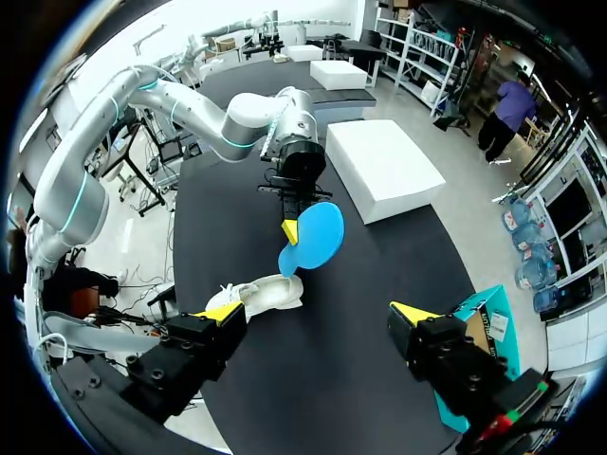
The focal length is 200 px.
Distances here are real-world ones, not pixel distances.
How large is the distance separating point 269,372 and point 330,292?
29.2cm

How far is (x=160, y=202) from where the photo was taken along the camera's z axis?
1.521m

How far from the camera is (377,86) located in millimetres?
2875

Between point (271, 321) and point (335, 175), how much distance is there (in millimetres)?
555

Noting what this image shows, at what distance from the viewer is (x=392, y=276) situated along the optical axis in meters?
0.570

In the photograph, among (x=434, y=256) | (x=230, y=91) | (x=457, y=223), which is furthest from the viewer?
(x=457, y=223)

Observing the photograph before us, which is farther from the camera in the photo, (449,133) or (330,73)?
(449,133)

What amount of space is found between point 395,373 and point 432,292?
0.929 feet

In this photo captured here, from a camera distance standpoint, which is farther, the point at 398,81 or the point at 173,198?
the point at 398,81

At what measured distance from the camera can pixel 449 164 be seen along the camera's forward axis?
1.974m

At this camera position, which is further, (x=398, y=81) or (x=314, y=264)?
(x=398, y=81)

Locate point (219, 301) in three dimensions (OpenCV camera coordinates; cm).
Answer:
(-26.1, 18.3, 46.2)

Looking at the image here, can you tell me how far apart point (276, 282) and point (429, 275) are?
47.9 centimetres

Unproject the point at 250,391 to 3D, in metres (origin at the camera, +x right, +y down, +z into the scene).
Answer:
(-0.188, 0.446, 0.404)

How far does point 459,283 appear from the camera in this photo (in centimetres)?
55.5

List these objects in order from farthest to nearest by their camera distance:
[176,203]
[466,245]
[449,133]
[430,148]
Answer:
[449,133]
[430,148]
[466,245]
[176,203]

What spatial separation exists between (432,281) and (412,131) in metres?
2.432

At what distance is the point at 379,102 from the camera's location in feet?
8.320

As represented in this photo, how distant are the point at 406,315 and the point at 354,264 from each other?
499mm

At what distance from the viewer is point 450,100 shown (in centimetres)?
204.4

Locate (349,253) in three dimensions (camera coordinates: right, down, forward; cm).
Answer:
(9.7, 6.2, 60.0)

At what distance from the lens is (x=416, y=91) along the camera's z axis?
2.676 meters

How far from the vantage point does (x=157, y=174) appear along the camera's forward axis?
55.66 inches
